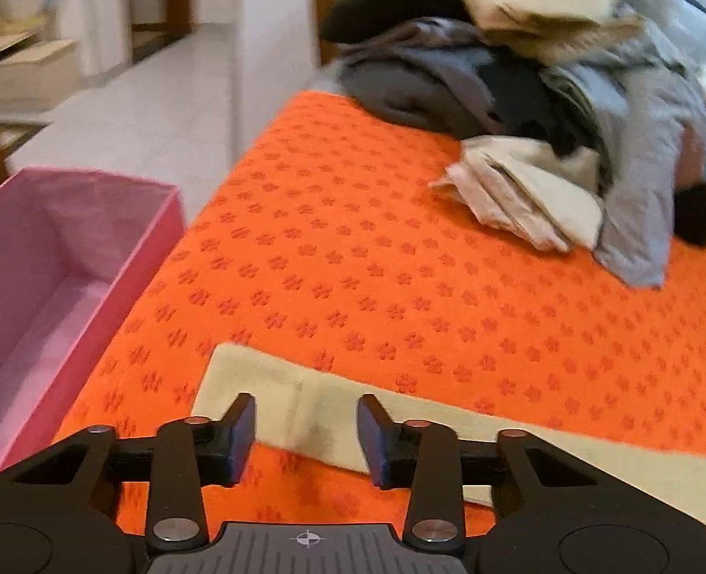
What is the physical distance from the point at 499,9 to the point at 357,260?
0.260 metres

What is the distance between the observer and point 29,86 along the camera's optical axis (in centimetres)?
176.9

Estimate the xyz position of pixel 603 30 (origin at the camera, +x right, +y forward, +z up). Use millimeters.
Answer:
(248, 323, 245)

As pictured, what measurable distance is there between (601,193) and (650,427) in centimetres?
21.4

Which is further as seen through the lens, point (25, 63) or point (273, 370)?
point (25, 63)

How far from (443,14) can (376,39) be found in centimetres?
8.7

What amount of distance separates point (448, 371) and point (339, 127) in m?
0.266

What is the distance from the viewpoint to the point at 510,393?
0.768ft

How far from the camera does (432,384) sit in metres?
0.229

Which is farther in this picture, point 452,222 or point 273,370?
point 452,222

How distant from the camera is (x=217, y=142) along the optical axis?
176.6 centimetres

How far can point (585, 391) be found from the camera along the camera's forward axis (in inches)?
9.51

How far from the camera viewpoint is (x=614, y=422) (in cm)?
22.9

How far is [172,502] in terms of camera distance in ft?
0.211

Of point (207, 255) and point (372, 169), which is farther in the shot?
point (372, 169)

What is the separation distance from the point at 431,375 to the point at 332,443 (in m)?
0.069

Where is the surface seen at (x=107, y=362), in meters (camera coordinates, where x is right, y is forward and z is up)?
(-0.127, 0.203, -0.039)

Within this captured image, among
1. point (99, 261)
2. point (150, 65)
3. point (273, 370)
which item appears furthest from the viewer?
point (150, 65)

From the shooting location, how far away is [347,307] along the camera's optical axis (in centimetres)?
25.5

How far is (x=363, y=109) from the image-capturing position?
0.437m

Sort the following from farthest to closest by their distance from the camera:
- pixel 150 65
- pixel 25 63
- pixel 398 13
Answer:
pixel 150 65 → pixel 25 63 → pixel 398 13

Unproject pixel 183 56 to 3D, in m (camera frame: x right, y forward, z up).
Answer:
(-1.097, 2.518, 1.559)

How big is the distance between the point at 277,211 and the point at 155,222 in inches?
7.79
